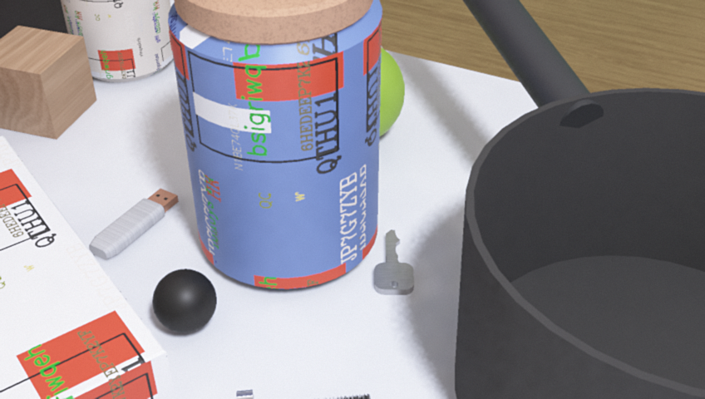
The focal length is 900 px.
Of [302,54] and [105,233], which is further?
[105,233]

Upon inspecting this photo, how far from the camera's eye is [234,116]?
0.359 metres

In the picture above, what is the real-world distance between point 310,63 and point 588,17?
7.902ft

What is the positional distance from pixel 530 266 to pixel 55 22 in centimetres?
37.1

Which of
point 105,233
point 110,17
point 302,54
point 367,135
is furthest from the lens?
point 110,17

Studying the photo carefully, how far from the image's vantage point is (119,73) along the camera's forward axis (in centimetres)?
55.9

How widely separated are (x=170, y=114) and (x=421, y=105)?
15.2 cm

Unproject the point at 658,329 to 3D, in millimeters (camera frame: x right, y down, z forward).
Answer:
(135, 57, 396)

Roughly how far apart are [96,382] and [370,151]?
153 mm

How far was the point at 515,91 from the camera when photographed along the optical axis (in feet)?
1.837

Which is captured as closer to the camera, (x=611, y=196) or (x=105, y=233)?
(x=611, y=196)

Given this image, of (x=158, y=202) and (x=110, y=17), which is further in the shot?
(x=110, y=17)

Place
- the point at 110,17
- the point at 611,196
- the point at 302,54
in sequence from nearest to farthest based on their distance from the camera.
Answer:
the point at 302,54
the point at 611,196
the point at 110,17

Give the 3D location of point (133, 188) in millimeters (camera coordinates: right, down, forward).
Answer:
(-118, -6, 484)

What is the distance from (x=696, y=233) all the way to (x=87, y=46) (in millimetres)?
365

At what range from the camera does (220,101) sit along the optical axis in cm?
35.7

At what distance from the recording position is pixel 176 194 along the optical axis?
46.9 cm

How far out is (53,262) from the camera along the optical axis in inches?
14.31

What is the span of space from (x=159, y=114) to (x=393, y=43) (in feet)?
6.524

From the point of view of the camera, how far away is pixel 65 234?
377 mm

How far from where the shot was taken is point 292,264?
405 millimetres

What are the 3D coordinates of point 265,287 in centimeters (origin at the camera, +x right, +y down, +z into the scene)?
(-4.0, 4.1, 41.5)

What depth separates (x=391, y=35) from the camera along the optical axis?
2.516 metres
